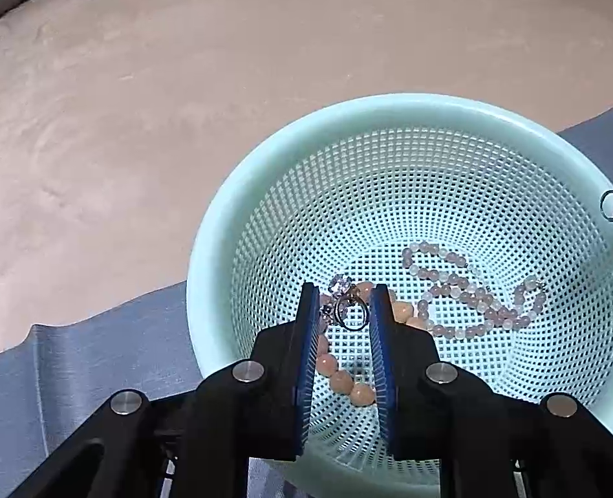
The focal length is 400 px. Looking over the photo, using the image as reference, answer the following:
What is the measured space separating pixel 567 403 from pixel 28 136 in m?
0.487

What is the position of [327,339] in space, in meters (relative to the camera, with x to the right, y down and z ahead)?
(0.011, 0.049, 0.211)

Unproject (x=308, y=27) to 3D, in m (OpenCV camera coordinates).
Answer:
(-0.001, -0.240, 0.389)

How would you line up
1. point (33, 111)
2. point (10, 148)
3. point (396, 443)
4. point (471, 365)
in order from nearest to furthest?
point (396, 443), point (471, 365), point (10, 148), point (33, 111)

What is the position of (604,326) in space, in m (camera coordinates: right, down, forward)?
(0.138, 0.042, 0.148)

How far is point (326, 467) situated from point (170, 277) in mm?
164

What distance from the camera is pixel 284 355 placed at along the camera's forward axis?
9.1 cm

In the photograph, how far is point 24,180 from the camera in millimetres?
314

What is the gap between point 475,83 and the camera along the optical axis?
314 millimetres

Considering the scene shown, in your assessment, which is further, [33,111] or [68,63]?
[68,63]

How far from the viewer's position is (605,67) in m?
0.315

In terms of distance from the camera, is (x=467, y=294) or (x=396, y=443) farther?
(x=467, y=294)

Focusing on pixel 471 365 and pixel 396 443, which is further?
pixel 471 365

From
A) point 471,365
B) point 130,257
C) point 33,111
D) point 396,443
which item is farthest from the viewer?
point 33,111

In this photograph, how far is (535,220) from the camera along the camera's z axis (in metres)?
0.206

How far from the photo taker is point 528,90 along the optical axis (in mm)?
302

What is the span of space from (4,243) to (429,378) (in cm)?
35.4

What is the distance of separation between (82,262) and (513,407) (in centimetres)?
27.5

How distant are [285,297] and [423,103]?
0.431 ft

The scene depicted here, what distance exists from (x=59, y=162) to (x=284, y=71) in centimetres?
23.3

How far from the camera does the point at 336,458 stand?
0.407ft

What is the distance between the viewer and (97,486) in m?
0.052

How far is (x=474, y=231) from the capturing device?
236 millimetres
